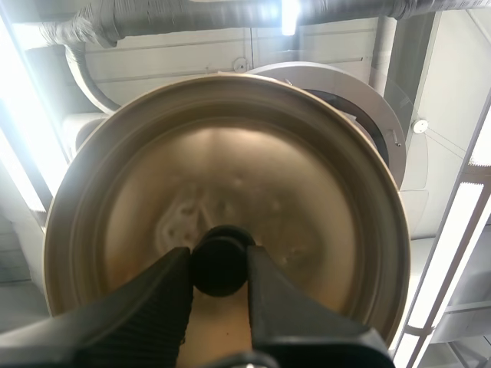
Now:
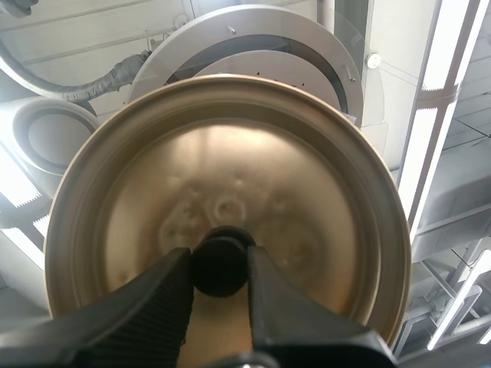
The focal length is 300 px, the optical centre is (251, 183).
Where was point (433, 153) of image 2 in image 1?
[474, 229]
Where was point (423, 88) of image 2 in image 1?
[471, 162]
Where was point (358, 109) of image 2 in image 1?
[400, 170]
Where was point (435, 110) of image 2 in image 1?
[481, 186]
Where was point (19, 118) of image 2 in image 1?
[82, 131]
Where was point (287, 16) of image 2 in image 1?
[341, 76]
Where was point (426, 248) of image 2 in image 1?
[455, 328]
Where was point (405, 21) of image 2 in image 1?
[457, 92]
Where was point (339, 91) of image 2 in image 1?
[382, 152]
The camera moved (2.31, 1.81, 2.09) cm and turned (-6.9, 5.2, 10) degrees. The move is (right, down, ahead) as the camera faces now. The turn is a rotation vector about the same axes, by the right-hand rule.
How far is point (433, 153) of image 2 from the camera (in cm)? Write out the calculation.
In image 1: (474, 229)
Lens distortion: small
Corrected for the turn = (474, 229) rotated by (6.9, -5.2, -10) degrees = (435, 157)
Shift in y = 157 - 153 = 4 px, too small to triangulate
Estimated depth ≈ 147.8 cm
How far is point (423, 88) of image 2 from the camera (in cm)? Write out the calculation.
In image 1: (471, 162)
Lens distortion: small
Corrected for the turn = (471, 162) rotated by (6.9, -5.2, -10) degrees = (426, 93)
Shift in y = 93 - 88 = 5 px, too small to triangulate
Estimated depth ≈ 124.9 cm
